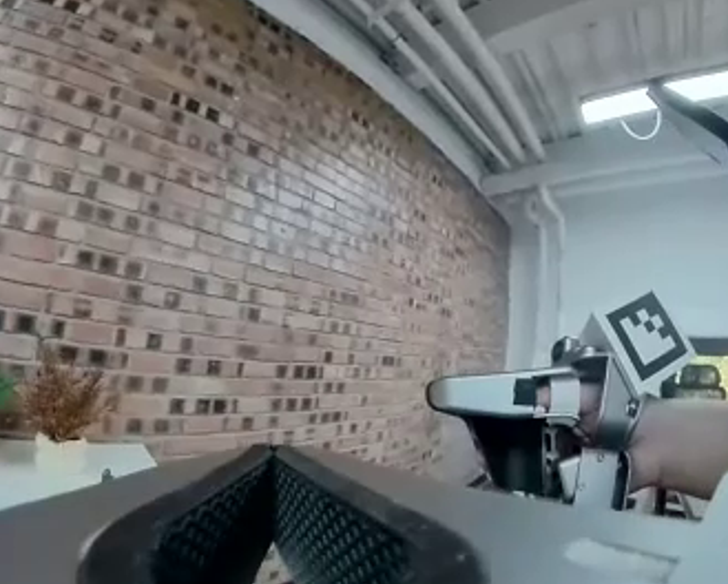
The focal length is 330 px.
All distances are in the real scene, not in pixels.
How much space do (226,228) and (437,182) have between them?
1.509m

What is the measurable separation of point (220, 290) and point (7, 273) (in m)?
0.576

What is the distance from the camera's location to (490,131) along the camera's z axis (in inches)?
90.81

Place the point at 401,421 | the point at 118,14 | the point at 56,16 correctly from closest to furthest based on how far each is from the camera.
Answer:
the point at 56,16, the point at 118,14, the point at 401,421

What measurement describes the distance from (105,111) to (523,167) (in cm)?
280.9

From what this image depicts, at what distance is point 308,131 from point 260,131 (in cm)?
24.5

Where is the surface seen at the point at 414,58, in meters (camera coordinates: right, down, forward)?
(0.311, -1.157, 1.529)

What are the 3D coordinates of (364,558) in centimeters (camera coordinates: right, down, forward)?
(0.3, 5.8, 6.3)

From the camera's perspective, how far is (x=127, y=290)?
2.307ft

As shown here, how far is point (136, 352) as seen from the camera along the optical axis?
2.354 ft

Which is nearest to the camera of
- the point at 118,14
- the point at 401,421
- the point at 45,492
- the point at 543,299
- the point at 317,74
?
the point at 45,492

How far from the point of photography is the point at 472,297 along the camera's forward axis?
2441 mm

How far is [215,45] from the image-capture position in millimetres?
909

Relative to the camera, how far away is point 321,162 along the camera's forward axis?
128.2 centimetres

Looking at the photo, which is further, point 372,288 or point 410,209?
point 410,209

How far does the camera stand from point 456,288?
87.70 inches

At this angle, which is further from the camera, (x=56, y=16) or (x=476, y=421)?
(x=56, y=16)

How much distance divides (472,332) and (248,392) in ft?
5.983

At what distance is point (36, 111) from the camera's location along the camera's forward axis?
0.498 meters

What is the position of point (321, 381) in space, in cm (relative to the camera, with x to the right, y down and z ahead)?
(-15.2, 34.4, 125.3)

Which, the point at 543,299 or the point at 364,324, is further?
the point at 543,299

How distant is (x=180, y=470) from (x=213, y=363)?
92.8 cm

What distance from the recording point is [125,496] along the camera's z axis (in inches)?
2.14
